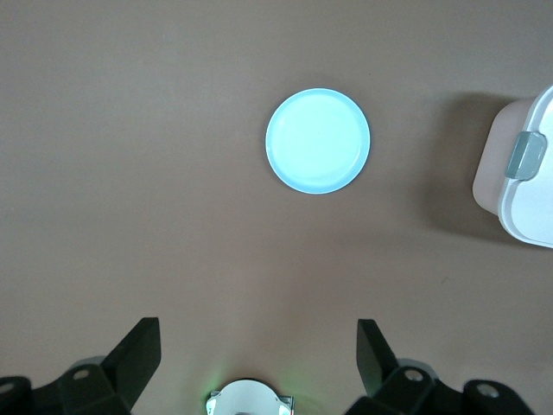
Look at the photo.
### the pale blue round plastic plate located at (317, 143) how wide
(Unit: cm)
18.3cm

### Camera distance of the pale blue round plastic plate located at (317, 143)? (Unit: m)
0.608m

